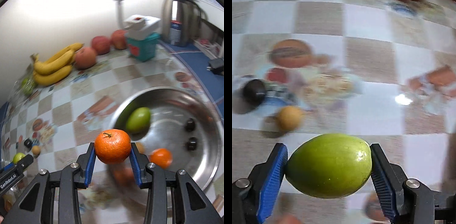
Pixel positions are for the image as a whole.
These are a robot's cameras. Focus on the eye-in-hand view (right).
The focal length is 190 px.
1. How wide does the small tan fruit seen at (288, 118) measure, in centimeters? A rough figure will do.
~3 centimeters
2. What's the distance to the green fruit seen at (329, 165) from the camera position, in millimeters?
~88 millimeters
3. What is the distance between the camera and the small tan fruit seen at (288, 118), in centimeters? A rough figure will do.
~17 centimeters
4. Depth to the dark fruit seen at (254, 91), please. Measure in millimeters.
~176 millimeters
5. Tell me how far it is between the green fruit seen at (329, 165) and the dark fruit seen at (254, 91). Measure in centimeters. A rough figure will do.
~12 centimeters
